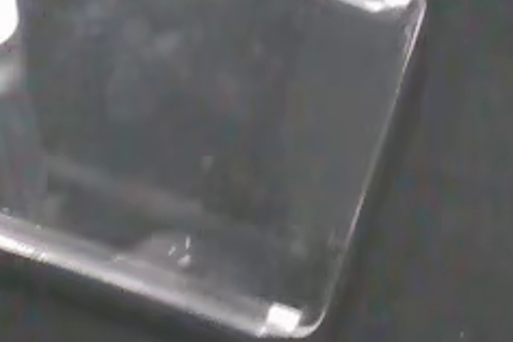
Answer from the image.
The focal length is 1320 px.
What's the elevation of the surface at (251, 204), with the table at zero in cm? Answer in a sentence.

Its height is 0cm.

